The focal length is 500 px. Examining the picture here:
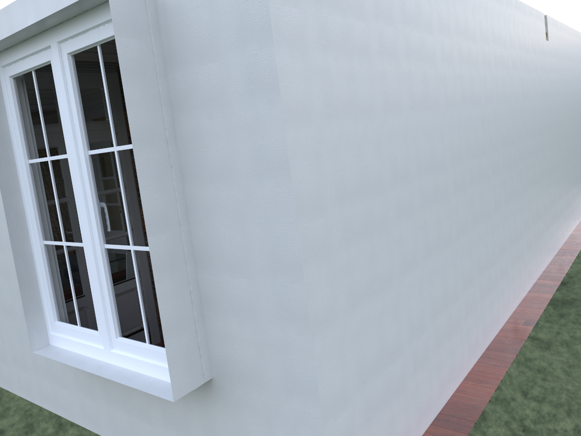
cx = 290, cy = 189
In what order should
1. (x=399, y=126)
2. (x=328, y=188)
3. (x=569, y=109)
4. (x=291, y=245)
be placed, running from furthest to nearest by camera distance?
(x=569, y=109), (x=399, y=126), (x=328, y=188), (x=291, y=245)

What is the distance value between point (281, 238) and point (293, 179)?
0.28 m

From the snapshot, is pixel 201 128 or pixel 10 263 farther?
pixel 10 263

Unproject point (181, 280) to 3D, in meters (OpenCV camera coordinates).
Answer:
(-0.55, 0.46, 2.53)

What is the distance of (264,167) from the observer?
7.25 ft

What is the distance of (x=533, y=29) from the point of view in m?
5.76

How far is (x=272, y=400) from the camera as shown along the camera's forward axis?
7.94ft

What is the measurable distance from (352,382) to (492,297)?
2257 mm

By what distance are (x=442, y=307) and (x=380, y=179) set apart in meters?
1.17

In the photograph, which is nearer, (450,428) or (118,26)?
(118,26)

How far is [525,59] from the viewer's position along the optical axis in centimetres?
542

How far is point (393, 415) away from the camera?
2.78m

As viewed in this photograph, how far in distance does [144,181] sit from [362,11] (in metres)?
1.43

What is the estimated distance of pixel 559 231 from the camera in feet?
21.4

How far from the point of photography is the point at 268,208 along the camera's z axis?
2236 millimetres

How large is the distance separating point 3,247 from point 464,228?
362cm

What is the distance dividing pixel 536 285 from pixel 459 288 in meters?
2.19

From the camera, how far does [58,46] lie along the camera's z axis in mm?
2819

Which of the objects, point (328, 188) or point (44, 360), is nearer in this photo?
point (328, 188)

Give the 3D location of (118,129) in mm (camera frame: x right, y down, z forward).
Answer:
(-1645, -576, 4815)

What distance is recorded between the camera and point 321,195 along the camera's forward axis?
2304 millimetres

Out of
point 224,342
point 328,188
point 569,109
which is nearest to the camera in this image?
point 328,188

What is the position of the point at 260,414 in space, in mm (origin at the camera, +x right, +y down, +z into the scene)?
(-148, 1114, 2490)
